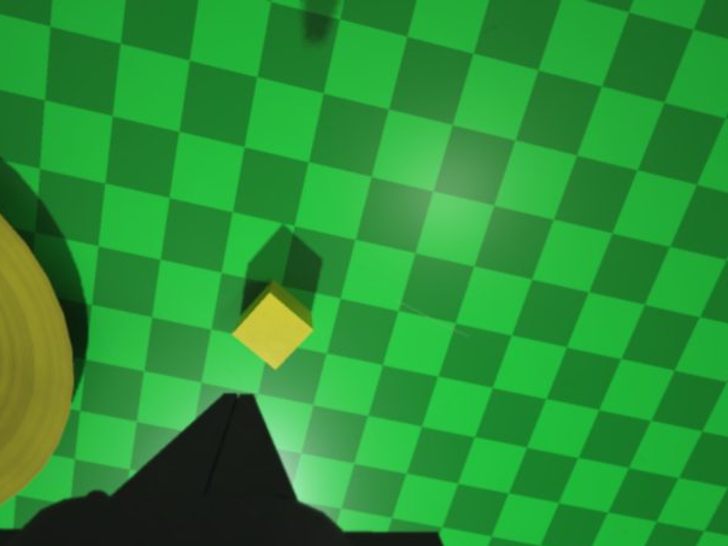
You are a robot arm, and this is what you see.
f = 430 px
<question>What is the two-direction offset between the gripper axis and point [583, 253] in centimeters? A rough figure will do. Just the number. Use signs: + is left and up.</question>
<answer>-20, +4</answer>
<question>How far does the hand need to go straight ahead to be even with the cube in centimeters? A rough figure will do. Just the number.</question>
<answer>11</answer>
